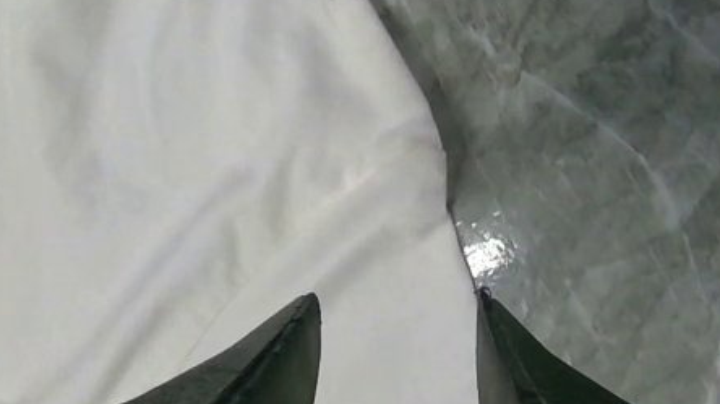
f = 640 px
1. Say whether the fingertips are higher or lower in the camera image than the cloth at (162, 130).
lower
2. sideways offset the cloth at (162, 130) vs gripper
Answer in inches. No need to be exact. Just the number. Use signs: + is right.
-3
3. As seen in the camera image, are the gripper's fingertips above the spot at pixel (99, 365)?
yes
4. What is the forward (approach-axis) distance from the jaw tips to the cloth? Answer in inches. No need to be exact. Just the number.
3
